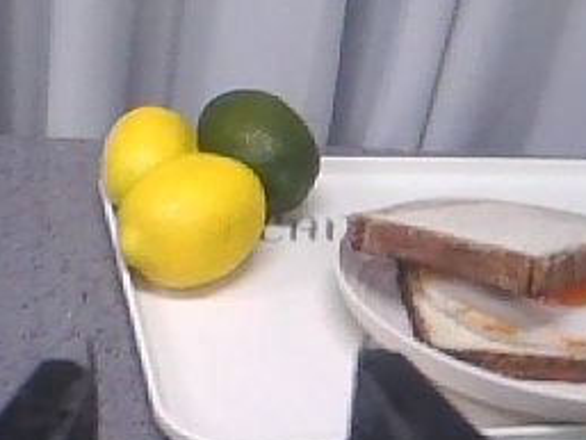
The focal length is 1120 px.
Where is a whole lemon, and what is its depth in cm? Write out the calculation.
Location: (194, 215)
Edges: (119, 221), (263, 221)
Span in pixels = 263 - 119 = 144 px
Real span ~ 7.2 cm
Depth = focal length * real span / span in pixels = 1120 * 7.2 / 144 = 56.0 cm
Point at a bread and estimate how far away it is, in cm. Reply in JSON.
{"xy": [498, 245], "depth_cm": 50.5}
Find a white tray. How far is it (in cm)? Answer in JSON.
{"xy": [245, 354], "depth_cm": 51.7}
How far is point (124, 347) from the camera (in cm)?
51.5
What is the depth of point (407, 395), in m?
0.106
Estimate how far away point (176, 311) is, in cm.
54.4
